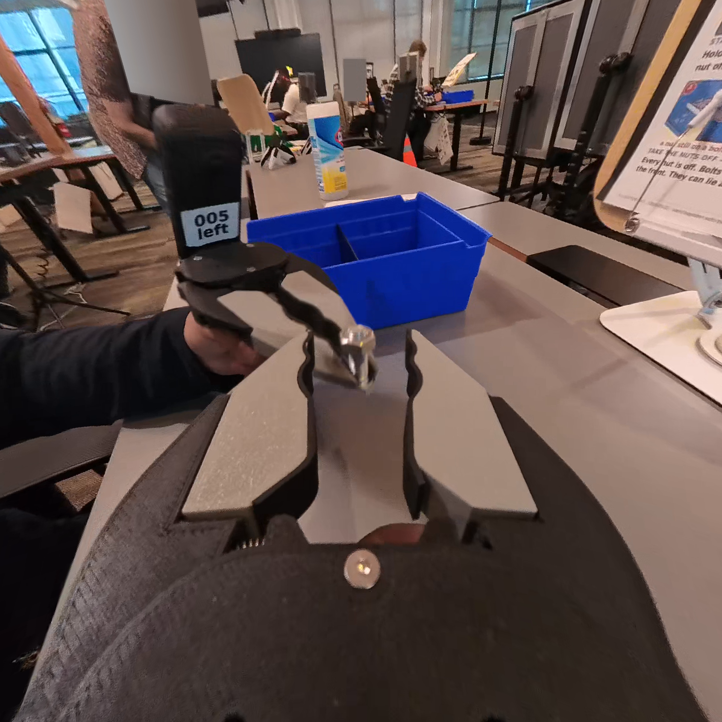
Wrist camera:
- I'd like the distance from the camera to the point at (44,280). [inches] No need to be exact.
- 104 inches
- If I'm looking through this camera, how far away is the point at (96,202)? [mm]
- 3606 millimetres
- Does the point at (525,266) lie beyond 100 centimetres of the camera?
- No
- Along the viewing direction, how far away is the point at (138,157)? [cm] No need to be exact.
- 170 centimetres
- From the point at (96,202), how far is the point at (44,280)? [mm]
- 1593 millimetres
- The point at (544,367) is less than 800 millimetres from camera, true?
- Yes
